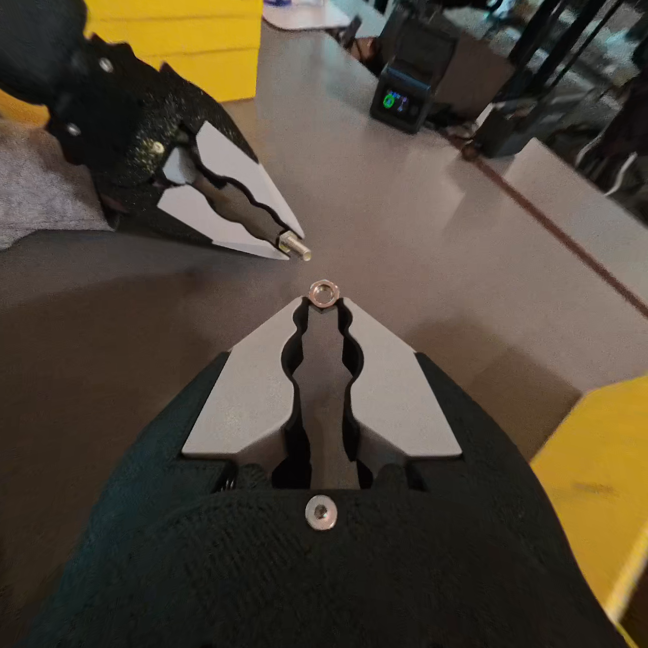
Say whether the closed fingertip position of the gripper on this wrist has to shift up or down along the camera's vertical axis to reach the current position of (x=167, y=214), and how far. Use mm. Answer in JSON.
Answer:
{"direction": "up", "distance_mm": 63}

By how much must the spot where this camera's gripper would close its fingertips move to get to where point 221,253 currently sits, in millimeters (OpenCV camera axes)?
(-92, -50, 91)

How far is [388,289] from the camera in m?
0.265

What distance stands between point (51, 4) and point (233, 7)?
0.858 ft

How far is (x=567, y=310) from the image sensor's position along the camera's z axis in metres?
0.301

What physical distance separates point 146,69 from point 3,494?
0.838 ft

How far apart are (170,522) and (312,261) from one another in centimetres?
23.3

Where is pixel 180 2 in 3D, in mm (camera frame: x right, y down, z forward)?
(-126, -283, 240)

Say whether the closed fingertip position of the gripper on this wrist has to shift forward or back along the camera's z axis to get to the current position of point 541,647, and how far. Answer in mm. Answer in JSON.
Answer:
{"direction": "back", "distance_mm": 117}

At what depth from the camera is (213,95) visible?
320 mm

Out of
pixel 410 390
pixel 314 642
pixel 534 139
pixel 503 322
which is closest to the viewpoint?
pixel 314 642

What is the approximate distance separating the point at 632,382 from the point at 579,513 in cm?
14.7

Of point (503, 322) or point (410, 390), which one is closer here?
point (410, 390)

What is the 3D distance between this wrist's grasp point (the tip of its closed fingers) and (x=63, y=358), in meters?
0.183

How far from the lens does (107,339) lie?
19.6cm

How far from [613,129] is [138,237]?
2.085 metres

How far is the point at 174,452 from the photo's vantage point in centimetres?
6.5

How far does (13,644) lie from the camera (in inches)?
5.09

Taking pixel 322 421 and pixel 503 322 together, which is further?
pixel 503 322

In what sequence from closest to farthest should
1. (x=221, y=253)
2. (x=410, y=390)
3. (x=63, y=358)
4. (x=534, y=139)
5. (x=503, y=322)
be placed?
(x=410, y=390) → (x=63, y=358) → (x=221, y=253) → (x=503, y=322) → (x=534, y=139)

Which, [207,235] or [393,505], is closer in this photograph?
[393,505]

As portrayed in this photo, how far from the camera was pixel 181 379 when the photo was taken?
19.4 centimetres

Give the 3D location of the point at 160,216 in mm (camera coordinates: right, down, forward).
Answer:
(-113, -74, 189)

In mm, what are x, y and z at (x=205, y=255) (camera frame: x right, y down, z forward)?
(-105, -60, 240)

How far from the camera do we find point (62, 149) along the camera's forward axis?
0.160 meters

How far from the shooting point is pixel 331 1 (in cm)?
53.0

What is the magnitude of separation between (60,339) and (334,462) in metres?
0.210
